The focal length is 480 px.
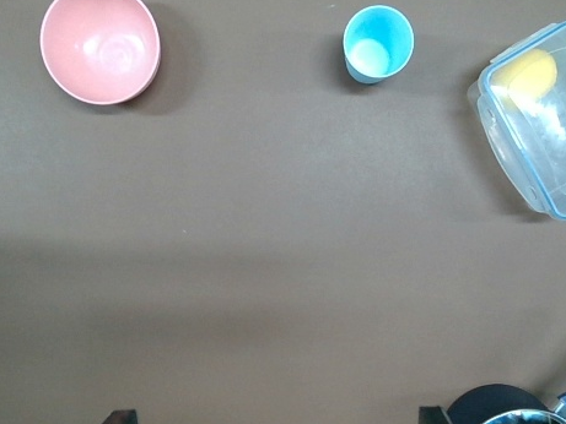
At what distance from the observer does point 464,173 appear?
1.967ft

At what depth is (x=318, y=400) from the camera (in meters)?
0.624

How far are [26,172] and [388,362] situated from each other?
20.87 inches

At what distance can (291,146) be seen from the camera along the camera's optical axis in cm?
60.8

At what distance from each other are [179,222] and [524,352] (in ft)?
1.605

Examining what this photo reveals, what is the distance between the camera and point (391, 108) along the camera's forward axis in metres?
0.600

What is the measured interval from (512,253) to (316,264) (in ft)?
0.847

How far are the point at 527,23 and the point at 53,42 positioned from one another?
56.8 centimetres

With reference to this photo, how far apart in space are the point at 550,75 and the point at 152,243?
52.4 cm

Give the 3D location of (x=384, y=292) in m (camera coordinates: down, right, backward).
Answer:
(0.106, 0.134, -0.612)

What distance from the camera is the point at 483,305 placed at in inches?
23.90

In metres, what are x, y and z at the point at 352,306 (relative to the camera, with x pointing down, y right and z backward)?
(0.125, 0.092, -0.615)

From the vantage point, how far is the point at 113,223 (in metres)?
0.624

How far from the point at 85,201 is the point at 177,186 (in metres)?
0.120

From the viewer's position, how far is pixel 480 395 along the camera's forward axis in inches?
23.47

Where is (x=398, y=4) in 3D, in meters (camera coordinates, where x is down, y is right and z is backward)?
(-0.256, 0.143, -0.592)

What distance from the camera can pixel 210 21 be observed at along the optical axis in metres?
0.604

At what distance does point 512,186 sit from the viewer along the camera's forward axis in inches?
23.52
